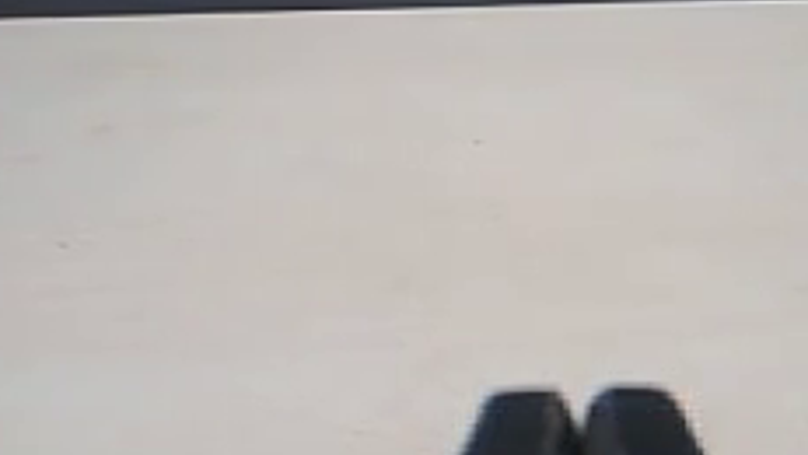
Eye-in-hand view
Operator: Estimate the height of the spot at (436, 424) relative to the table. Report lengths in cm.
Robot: It's 0.0 centimetres up.
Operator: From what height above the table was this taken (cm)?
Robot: The camera is at 37.0 centimetres.
